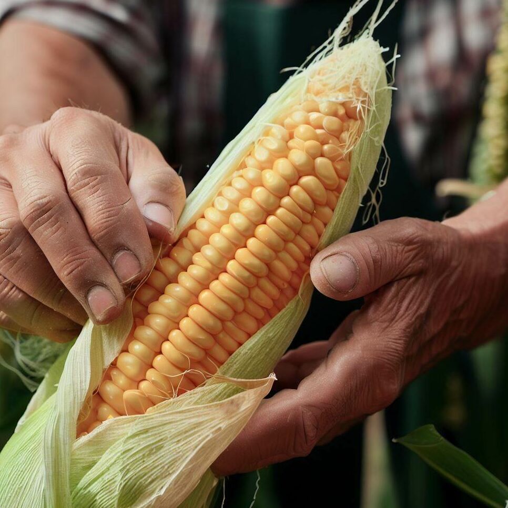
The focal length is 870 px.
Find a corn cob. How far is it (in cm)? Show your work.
Location: (233, 261)
Opposite edges: (80, 434), (354, 103)
Size in the image = sqrt((354 - 80)**2 + (434 - 103)**2) = 430 px
Actual size ~ 16.0 cm
Depth = focal length * actual size / size in the image = 870 * 16.0 / 430 = 32.4 cm
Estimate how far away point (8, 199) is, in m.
0.324
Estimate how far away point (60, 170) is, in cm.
32.6
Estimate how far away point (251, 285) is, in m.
0.324
